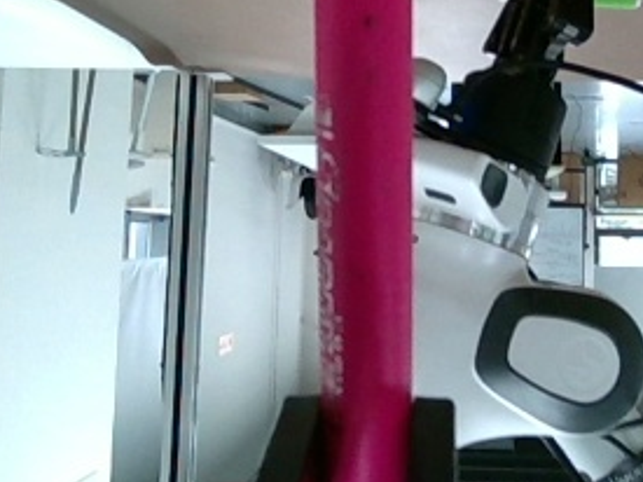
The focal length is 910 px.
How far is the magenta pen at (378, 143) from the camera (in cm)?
14.7
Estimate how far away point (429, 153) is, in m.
0.529
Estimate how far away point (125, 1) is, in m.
0.878
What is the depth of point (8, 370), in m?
2.434
